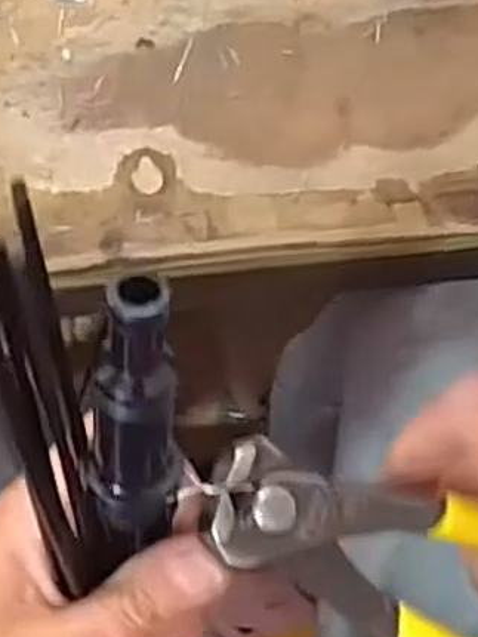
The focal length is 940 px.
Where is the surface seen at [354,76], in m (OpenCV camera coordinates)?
(0.050, -0.107, 0.441)

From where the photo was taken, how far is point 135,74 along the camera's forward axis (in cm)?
43.7

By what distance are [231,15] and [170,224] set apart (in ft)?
0.355

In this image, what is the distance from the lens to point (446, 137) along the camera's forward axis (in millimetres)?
432

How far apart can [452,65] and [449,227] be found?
80 millimetres

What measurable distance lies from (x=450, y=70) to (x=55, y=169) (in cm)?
18.1

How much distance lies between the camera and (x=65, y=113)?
1.407ft

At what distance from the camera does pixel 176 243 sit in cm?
40.7

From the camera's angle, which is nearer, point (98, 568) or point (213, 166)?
point (98, 568)

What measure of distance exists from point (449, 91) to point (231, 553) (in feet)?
0.932

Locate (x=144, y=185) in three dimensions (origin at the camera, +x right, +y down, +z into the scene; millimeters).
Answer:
(-42, -57, 416)

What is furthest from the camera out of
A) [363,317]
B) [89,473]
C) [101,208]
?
[363,317]

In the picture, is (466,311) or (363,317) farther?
(363,317)

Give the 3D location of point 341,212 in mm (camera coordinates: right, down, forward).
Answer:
(43, -44, 414)

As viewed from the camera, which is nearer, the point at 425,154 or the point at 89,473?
the point at 89,473

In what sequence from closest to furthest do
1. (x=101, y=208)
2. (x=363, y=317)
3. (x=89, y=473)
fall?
(x=89, y=473)
(x=101, y=208)
(x=363, y=317)

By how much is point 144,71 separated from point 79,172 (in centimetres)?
5.9

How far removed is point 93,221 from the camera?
0.408 m

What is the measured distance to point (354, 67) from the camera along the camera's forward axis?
44.3cm

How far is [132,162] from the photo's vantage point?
419 millimetres

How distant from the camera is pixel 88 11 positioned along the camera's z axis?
1.475 feet

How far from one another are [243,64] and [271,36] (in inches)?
0.76

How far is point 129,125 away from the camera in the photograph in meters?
0.428
